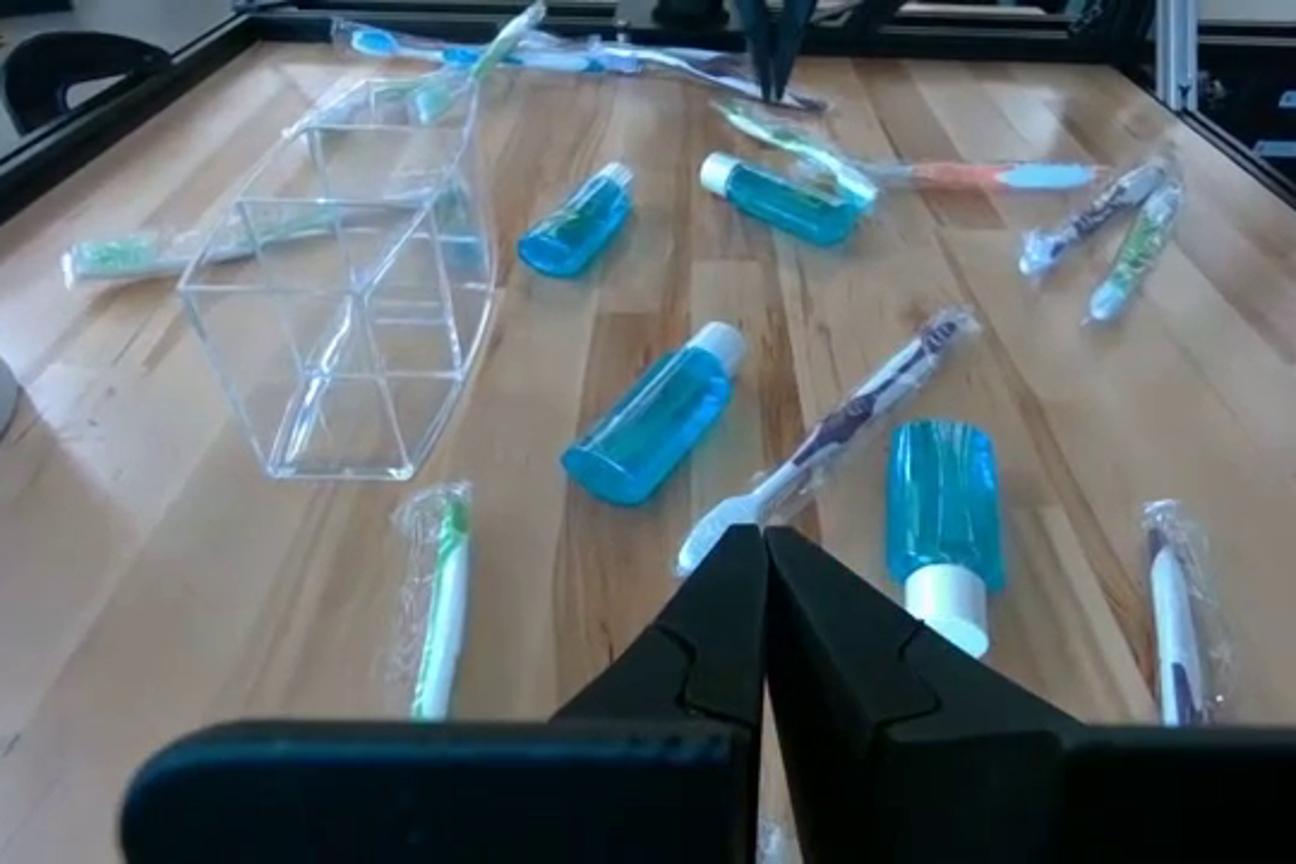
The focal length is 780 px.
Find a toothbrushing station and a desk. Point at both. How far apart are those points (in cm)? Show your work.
Toothbrushing station: at (358, 298), depth: about 37.0 cm
Desk: at (1258, 361), depth: about 35.4 cm
Gap in the image plane: about 42.1 cm
Depth gap = 37.0 - 35.4 = 1.6 cm
Distance = sqrt(gap in the image plane^2 + depth gap^2) = sqrt(42.1^2 + 1.6^2) = 42.1 cm
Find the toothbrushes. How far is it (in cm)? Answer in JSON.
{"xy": [438, 603], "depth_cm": 24.1}
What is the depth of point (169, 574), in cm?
25.2
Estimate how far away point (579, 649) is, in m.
0.237
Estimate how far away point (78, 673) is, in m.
0.226
